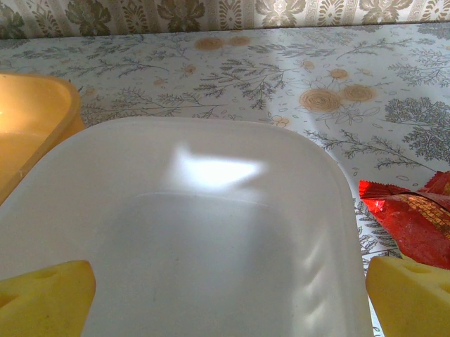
If something struck the orange bin at <39, 105> on its right as seen in the photo, would the orange bin at <39, 105> move toward the middle or the edge of the frame?
[A] the middle [B] the edge
[B] the edge
Would shoving the orange bin at <39, 105> rightward bring it closer to the middle of the picture?
[A] yes [B] no
[A] yes
